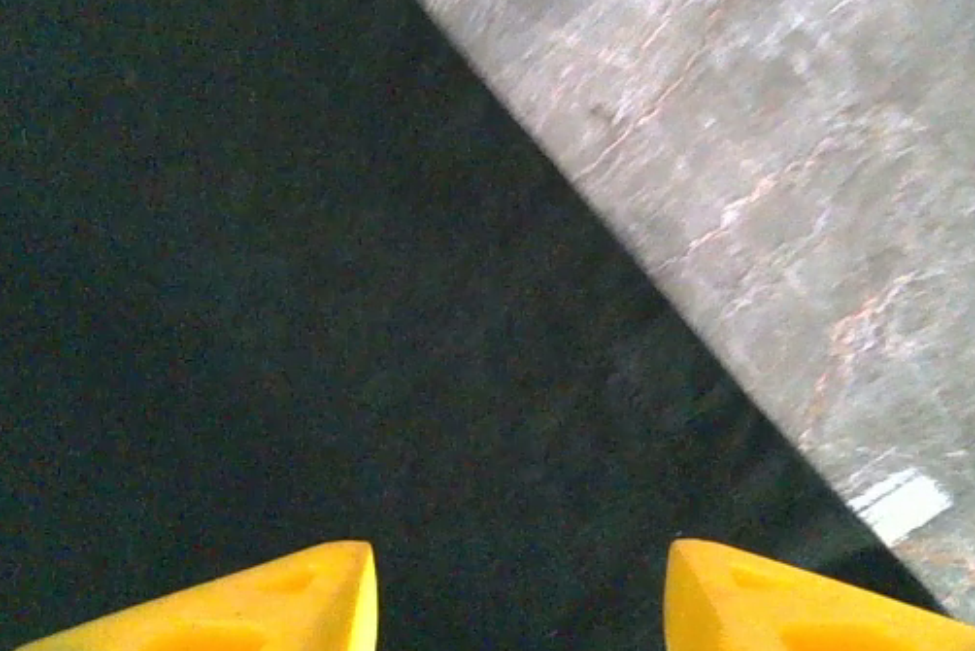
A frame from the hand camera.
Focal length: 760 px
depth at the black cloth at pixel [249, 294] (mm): 200
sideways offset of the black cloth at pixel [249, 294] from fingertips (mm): 71 to the left
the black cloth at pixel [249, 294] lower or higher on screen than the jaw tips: higher
